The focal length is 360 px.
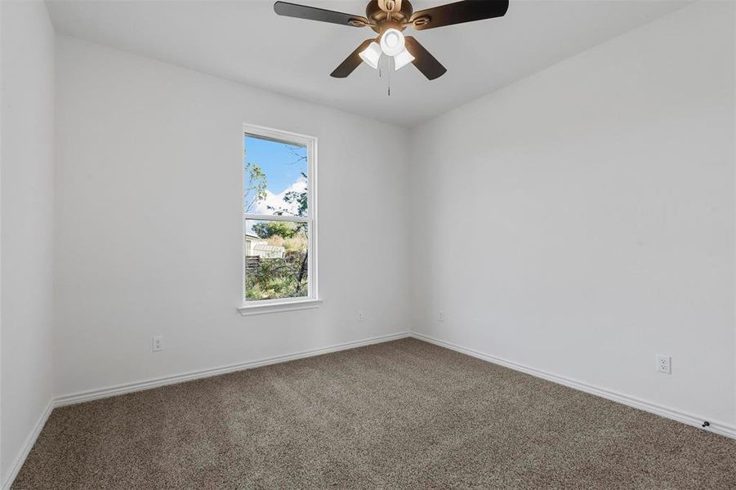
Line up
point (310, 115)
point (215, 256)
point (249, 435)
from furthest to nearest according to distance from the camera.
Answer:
point (310, 115)
point (215, 256)
point (249, 435)

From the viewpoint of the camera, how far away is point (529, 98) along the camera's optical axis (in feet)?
10.5

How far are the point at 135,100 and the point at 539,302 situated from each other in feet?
12.0

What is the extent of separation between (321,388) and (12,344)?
186 centimetres

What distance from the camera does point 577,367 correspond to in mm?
2842

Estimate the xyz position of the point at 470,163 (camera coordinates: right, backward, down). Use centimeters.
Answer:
(106, -376, -84)

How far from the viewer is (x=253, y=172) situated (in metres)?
3.51

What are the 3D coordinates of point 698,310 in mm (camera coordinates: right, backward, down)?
(2037, -2246, 406)

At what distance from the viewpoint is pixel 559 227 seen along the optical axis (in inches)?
117

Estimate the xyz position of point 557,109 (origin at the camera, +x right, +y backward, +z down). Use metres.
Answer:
(1.55, -2.98, -1.11)

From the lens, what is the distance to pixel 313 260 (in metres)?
3.81

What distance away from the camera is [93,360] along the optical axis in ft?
8.66

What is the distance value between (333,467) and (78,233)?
7.78 ft

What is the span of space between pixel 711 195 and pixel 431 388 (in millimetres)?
2217

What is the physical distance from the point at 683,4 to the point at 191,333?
417 centimetres

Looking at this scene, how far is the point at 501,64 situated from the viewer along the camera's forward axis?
2.96 metres

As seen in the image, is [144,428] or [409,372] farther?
[409,372]

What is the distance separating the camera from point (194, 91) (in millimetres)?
3078

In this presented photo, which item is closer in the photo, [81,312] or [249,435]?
[249,435]

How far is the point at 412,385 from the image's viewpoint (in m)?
2.91

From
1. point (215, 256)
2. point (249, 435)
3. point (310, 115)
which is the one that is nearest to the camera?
point (249, 435)

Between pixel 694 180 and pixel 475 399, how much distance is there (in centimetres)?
200
